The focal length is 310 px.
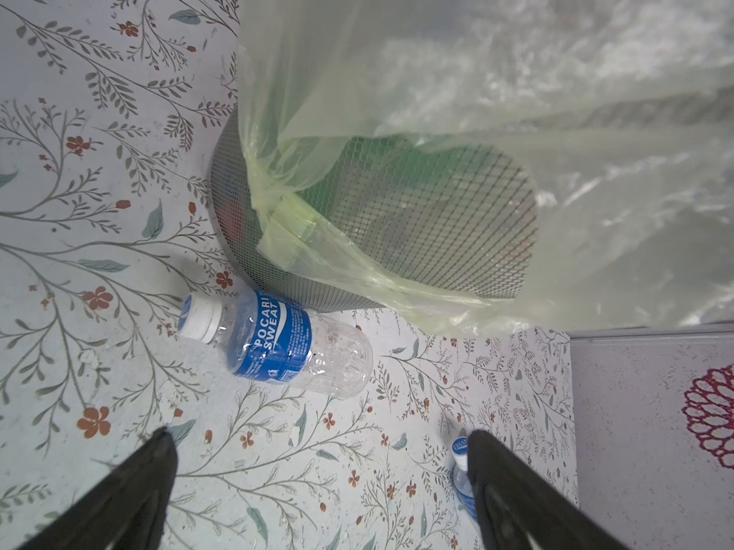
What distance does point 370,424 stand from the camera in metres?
0.336

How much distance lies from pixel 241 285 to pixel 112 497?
21.3 cm

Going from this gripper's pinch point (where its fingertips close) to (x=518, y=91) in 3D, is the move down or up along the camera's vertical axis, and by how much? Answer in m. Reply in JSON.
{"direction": "up", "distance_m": 0.088}

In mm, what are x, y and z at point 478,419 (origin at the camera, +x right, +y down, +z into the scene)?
(159, 198, 474)

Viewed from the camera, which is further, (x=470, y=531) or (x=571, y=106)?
(x=470, y=531)

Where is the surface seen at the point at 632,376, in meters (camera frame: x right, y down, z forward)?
(0.580, 0.212, 0.762)

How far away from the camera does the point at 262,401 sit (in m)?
0.258

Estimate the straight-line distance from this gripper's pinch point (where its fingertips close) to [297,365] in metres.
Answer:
0.136

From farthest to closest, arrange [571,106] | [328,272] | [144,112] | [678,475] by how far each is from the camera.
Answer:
[678,475] → [144,112] → [328,272] → [571,106]

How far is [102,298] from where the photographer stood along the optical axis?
192mm

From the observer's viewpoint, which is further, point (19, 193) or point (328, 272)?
point (19, 193)

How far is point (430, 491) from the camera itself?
0.381 m

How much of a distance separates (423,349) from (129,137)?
1.241 ft

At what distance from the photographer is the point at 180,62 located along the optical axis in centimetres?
26.1

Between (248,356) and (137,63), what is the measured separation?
24.8cm

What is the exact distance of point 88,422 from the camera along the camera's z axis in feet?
0.581

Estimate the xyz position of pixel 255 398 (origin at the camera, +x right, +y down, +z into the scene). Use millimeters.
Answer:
(-97, 99, 254)

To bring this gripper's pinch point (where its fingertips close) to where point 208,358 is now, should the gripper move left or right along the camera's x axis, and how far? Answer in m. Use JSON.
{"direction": "left", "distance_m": 0.116}

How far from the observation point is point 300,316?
0.766 feet

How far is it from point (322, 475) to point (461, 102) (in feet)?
1.008

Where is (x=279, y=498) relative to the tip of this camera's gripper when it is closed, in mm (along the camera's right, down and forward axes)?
(-63, 128, 159)

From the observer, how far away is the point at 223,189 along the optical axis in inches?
9.36

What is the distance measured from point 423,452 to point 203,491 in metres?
0.256

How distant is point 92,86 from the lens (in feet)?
0.686

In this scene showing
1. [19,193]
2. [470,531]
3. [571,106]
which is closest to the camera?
[571,106]

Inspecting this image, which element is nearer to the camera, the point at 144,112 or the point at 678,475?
the point at 144,112

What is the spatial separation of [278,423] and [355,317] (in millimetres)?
130
